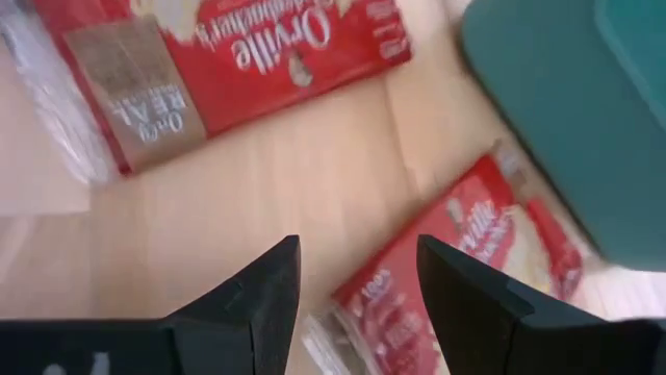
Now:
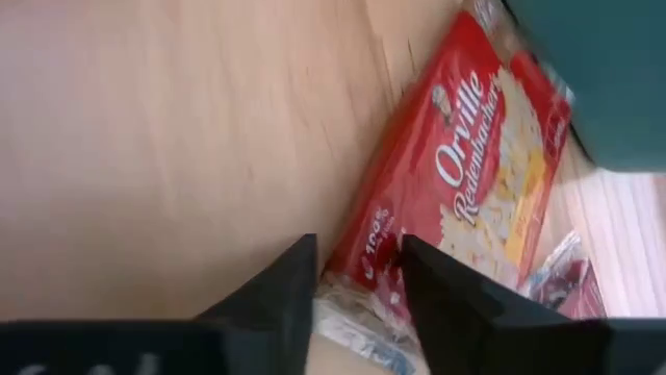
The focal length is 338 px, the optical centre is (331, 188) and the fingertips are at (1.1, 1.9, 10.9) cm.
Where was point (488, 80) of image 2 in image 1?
[501, 210]
